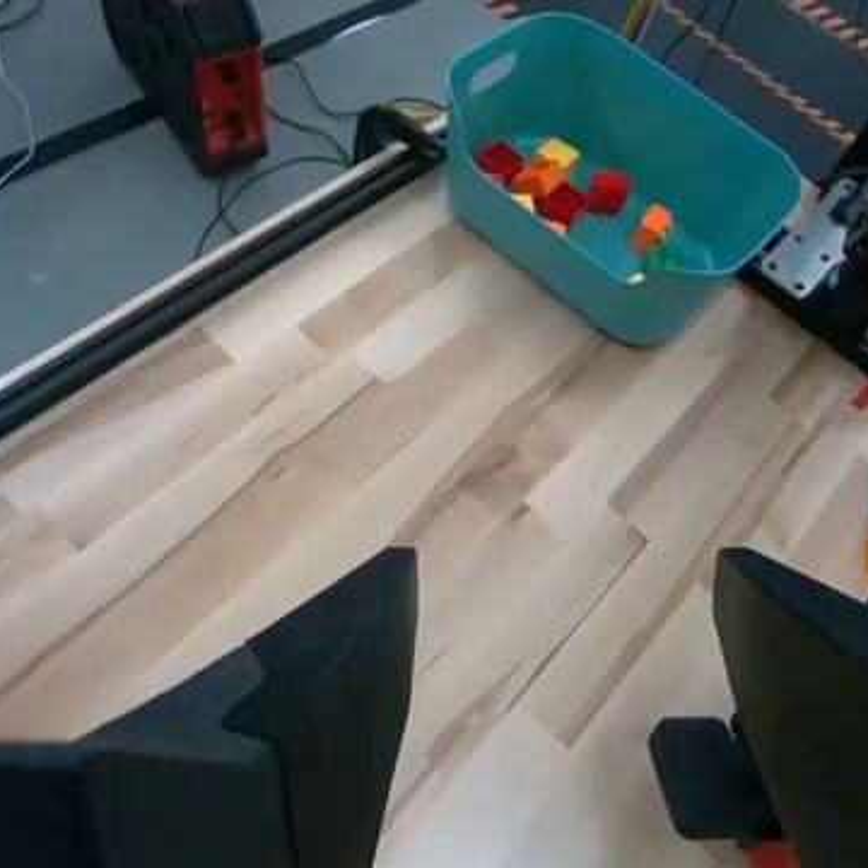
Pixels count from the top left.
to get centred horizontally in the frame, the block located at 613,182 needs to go left.
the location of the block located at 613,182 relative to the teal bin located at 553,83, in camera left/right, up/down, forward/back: 5.5 cm to the right, 8.9 cm down and 0.4 cm forward
